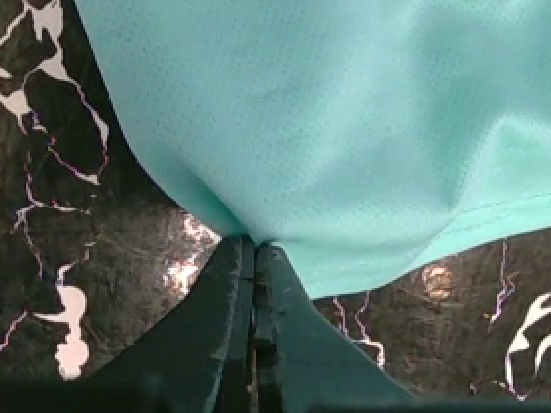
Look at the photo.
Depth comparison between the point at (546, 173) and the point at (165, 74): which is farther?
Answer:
point at (546, 173)
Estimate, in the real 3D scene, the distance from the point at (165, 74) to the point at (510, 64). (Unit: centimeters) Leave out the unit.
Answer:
8.4
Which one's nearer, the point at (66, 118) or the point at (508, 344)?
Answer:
point at (66, 118)
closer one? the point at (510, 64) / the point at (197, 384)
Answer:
point at (197, 384)
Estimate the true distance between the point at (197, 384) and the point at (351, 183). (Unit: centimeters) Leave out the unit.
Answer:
9.8
